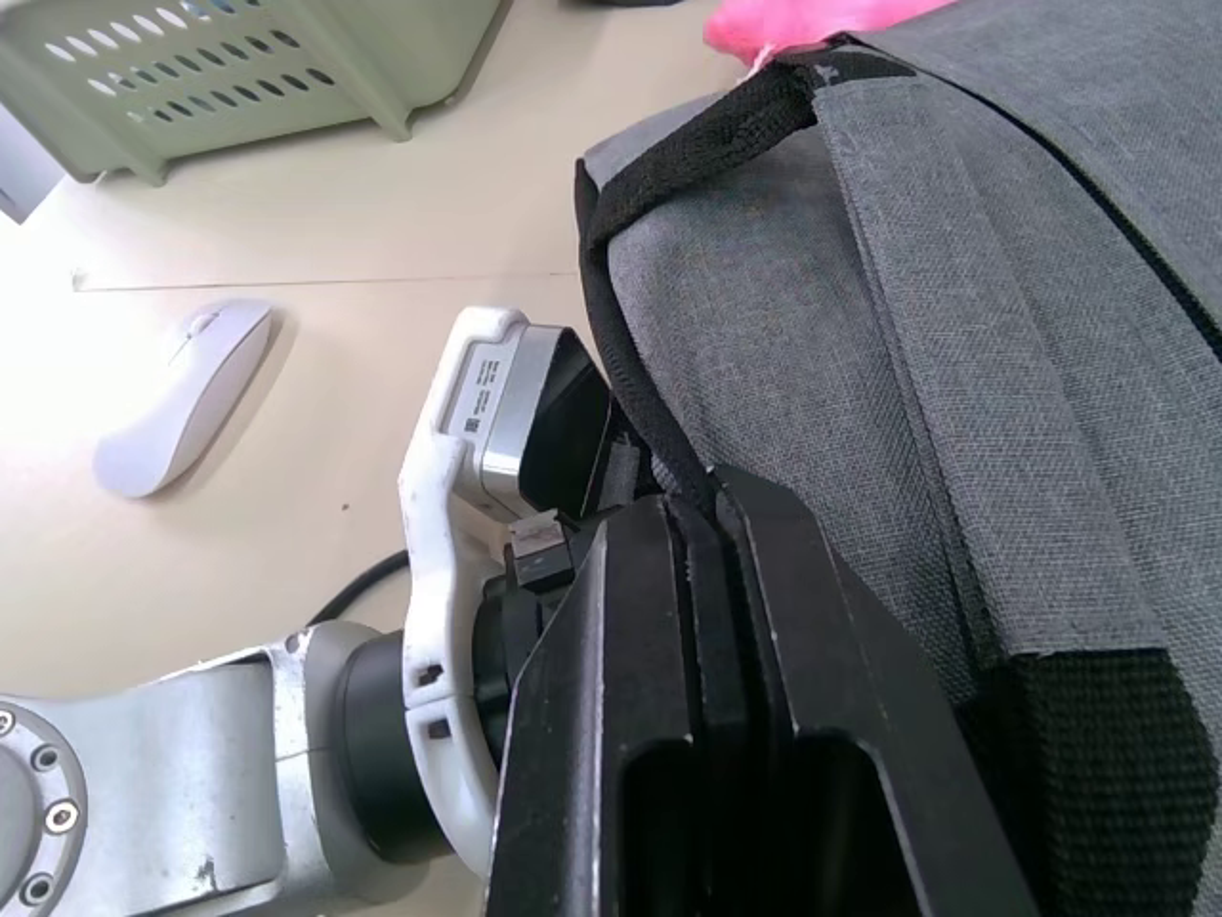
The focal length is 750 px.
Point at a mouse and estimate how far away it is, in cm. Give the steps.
Location: (146, 453)
Edges: (119, 493), (258, 302)
Size in the image = sqrt((258 - 119)^2 + (493 - 302)^2) = 236 px
Actual size ≈ 10.7 cm
Depth = focal length * actual size / size in the image = 750 * 10.7 / 236 = 34.0 cm
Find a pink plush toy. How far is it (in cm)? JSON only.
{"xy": [753, 29], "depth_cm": 27.8}
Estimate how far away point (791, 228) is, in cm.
13.6
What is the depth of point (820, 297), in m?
0.125
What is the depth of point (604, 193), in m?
0.155
